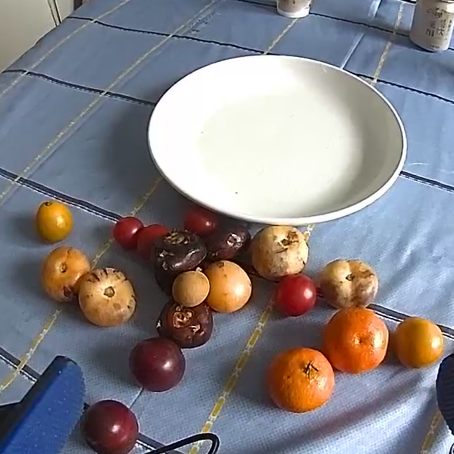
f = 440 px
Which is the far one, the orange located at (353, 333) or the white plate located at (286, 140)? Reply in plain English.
I think the white plate.
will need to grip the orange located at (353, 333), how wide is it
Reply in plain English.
Just about 46 millimeters.
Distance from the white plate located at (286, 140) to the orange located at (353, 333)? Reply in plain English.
233 millimeters
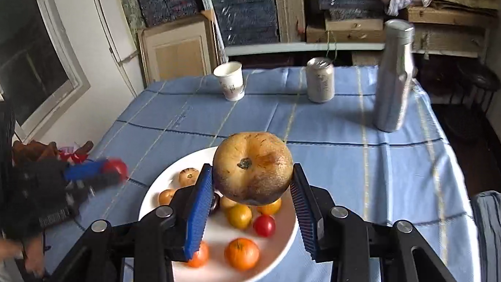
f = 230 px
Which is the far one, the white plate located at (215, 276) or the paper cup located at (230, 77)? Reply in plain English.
I think the paper cup.
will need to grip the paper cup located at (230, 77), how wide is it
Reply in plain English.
Just about 59 millimeters.
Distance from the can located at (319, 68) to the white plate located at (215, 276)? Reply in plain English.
430 millimeters
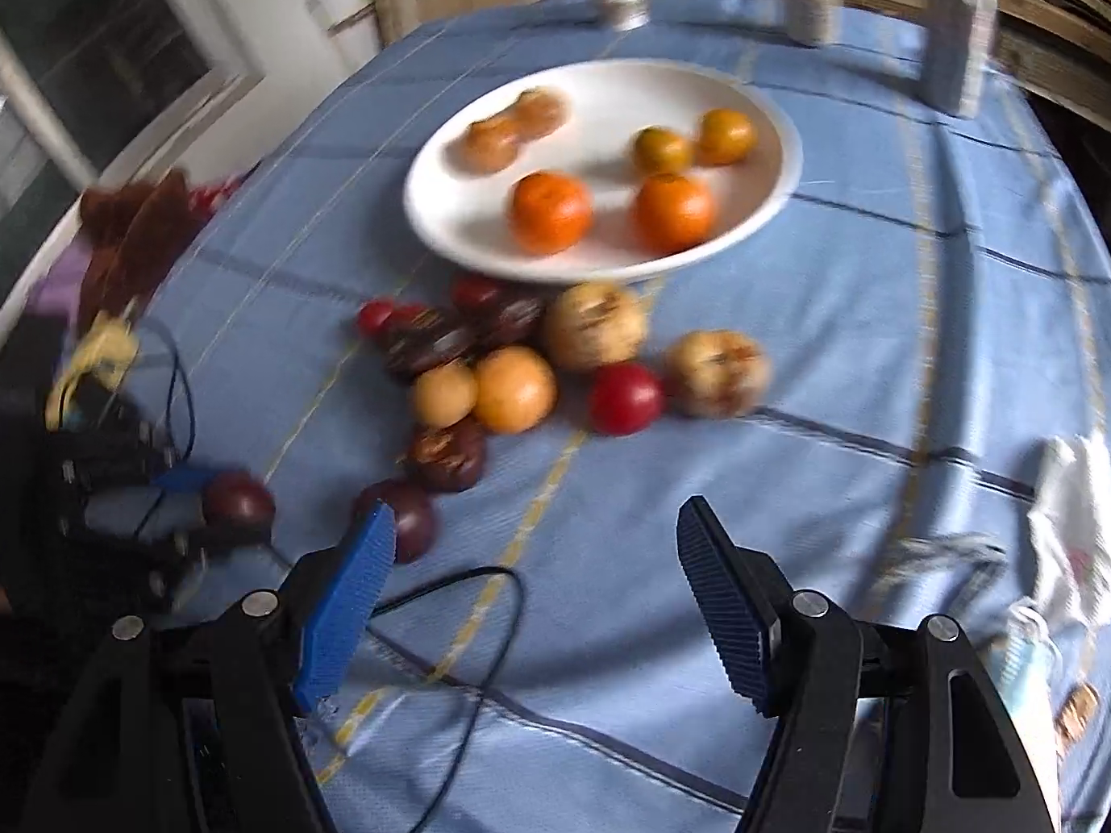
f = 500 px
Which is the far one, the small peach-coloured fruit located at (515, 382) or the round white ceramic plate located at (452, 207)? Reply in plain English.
I think the round white ceramic plate.
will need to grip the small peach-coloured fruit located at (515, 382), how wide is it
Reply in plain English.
Just about 36 millimeters.
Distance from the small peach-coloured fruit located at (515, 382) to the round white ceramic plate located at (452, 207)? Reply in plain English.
161 millimeters
